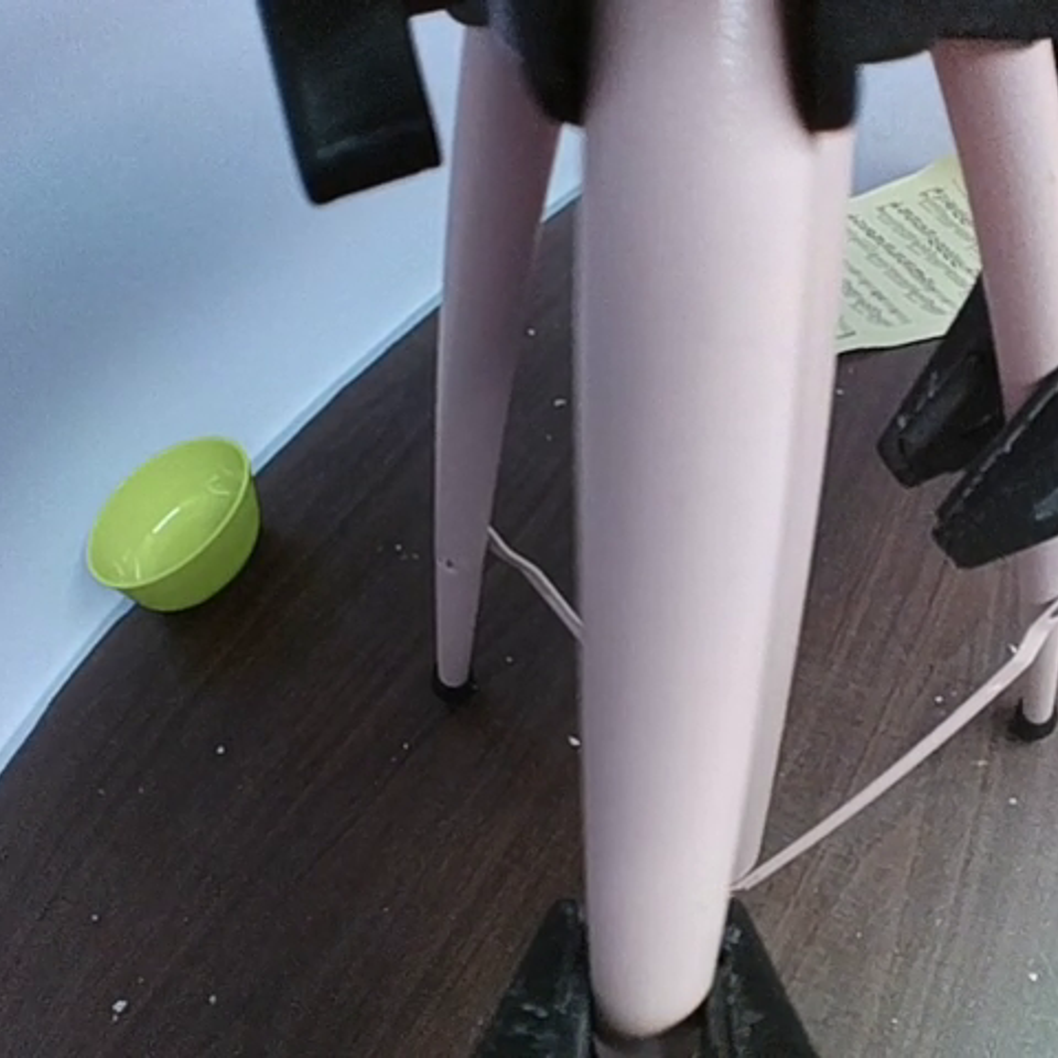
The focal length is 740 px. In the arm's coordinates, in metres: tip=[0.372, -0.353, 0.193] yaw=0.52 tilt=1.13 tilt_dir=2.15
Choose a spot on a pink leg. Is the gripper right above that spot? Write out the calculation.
Pink leg: pixel (1021, 285)
Spot straight below the gripper: (644, 935)
Error right in the picture ≈ 0.060 m
Error up in the picture ≈ 0.069 m
Picture right, in the arm's axes = (cos(yaw), sin(yaw)) = (cos(0.52), sin(0.52)) = (0.868, 0.497)
Picture up, in the arm's axes = (-sin(yaw), cos(yaw)) = (-0.497, 0.868)
Move = error right × picture right + error up × picture up = 0.060 × (0.868, 0.497) + 0.069 × (-0.497, 0.868) = (0.018, 0.090) m
Target = tip + move = (0.372, -0.353) + (0.018, 0.090) = (0.390, -0.263) m
Distance to move = √(0.018² + 0.090²) = 0.092 m
Lined up (within 0.02 m)? 0.092 ≥ 0.02, so no
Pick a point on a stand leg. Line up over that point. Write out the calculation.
Stand leg: pixel (697, 270)
Spot straight below the gripper: (644, 935)
Error right in the picture ≈ 0.013 m
Error up in the picture ≈ 0.016 m
Picture right, in the arm's axes = (cos(yaw), sin(yaw)) = (cos(0.52), sin(0.52)) = (0.868, 0.497)
Picture up, in the arm's axes = (-sin(yaw), cos(yaw)) = (-0.497, 0.868)
Move = error right × picture right + error up × picture up = 0.013 × (0.868, 0.497) + 0.016 × (-0.497, 0.868) = (0.003, 0.020) m
Target = tip + move = (0.372, -0.353) + (0.003, 0.020) = (0.375, -0.333) m
Distance to move = √(0.003² + 0.020²) = 0.02022 m
Lined up to begin with (within 0.02 m)? 0.02022 ≥ 0.02, so no
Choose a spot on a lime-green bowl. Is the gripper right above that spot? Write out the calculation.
Lime-green bowl: pixel (173, 538)
Spot straight below the gripper: (644, 935)
Error right in the picture ≈ -0.308 m
Error up in the picture ≈ 0.237 m
Picture right, in the arm's axes = (cos(yaw), sin(yaw)) = (cos(0.52), sin(0.52)) = (0.868, 0.497)
Picture up, in the arm's axes = (-sin(yaw), cos(yaw)) = (-0.497, 0.868)
Move = error right × picture right + error up × picture up = -0.308 × (0.868, 0.497) + 0.237 × (-0.497, 0.868) = (-0.385, 0.053) m
Target = tip + move = (0.372, -0.353) + (-0.385, 0.053) = (-0.013, -0.300) m
Distance to move = √((-0.385)² + 0.053²) = 0.389 m
Lined up (within 0.02 m)? 0.389 ≥ 0.02, so no
